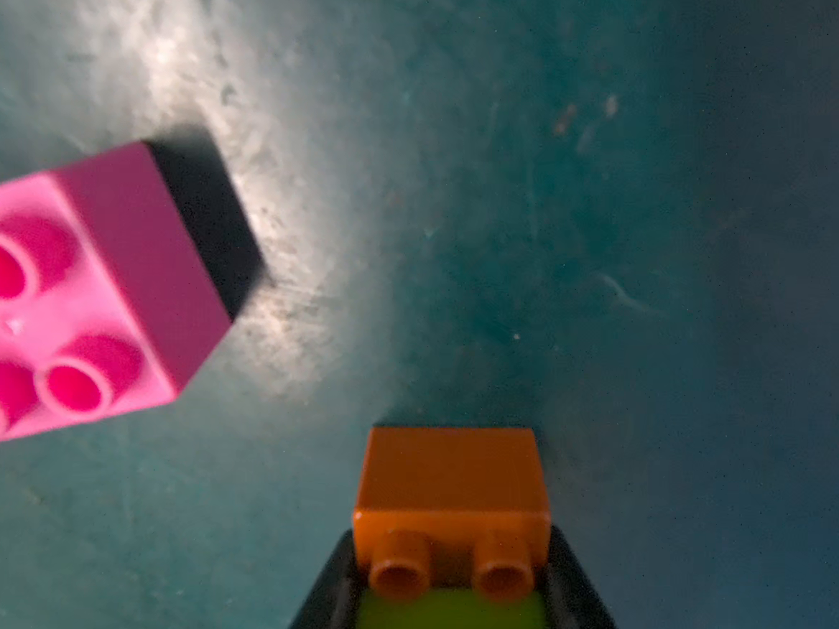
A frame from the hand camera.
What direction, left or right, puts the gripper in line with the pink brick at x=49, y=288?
That's left.

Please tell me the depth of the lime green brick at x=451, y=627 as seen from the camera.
7.1 cm from the camera.

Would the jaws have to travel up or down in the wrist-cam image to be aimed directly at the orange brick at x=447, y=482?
Up from the camera's view.

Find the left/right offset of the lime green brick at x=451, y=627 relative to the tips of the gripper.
Probably 0.3 cm left.

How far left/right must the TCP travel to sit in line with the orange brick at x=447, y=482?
Approximately 0.3 cm left.

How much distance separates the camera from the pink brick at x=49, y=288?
Looks like 5.9 cm.

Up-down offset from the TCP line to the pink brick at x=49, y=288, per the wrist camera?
That's 6.3 cm up, gripper frame.

